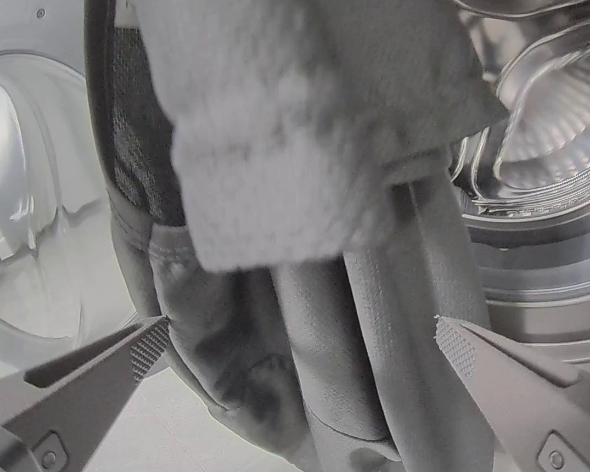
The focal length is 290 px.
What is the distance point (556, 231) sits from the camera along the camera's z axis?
0.614 ft

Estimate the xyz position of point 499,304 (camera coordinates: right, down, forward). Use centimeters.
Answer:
(14.8, 5.6, 18.4)

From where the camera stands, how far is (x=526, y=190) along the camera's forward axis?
0.376m

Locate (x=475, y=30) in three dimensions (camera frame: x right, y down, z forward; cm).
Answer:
(25.1, -26.9, 28.2)

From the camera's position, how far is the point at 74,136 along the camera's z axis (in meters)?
0.200

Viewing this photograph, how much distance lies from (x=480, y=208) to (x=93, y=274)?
21.71 inches

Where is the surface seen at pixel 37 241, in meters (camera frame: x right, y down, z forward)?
(-0.261, 0.019, 0.235)

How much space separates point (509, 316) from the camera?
0.183 m

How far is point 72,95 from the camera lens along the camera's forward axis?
0.608 feet

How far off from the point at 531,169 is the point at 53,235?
62.7 cm

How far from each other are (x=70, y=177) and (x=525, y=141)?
1.871ft

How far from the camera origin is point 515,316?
180mm

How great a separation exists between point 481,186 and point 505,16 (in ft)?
0.892

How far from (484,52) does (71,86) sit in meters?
0.490

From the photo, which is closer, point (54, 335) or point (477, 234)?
point (477, 234)

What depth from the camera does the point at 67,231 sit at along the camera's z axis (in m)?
0.237

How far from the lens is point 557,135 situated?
0.986 feet

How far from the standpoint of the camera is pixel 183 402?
22.08 inches

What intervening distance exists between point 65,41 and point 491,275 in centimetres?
39.3
